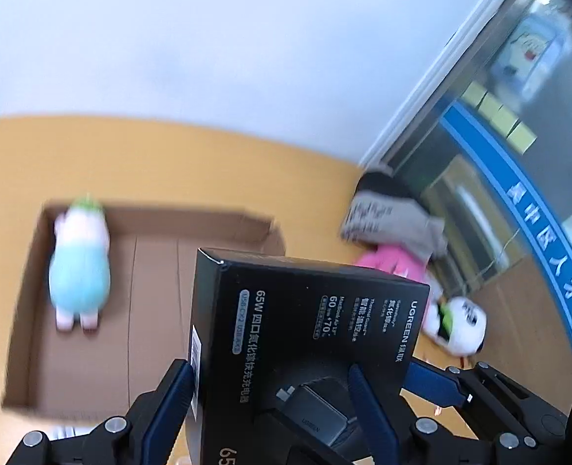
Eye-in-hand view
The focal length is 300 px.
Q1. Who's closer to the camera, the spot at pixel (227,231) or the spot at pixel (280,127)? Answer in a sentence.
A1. The spot at pixel (227,231) is closer to the camera.

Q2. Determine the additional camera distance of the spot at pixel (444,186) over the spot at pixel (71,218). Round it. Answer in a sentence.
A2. That's about 21 in.

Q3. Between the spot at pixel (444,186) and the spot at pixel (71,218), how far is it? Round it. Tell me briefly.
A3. Straight line: 40 in.

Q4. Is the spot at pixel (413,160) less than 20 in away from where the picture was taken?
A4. No.

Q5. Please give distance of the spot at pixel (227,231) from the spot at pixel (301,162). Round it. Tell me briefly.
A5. About 18 in, straight-line.

